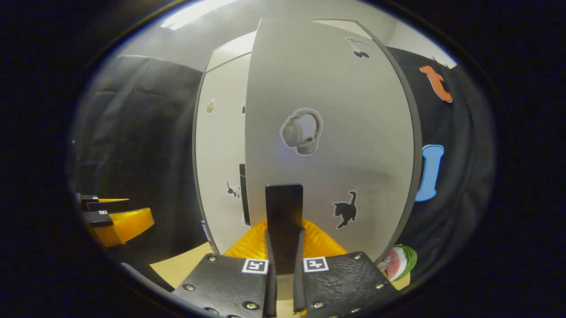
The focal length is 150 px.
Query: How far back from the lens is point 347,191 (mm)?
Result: Estimated at 147 millimeters.
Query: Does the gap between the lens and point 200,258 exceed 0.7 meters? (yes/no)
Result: no
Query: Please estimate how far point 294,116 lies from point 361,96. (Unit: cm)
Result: Somewhere around 9 centimeters.
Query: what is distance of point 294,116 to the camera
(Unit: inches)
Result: That's 5 inches.
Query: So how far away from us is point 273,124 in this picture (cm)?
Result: Looks like 14 centimeters.
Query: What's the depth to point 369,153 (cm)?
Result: About 14 centimeters.
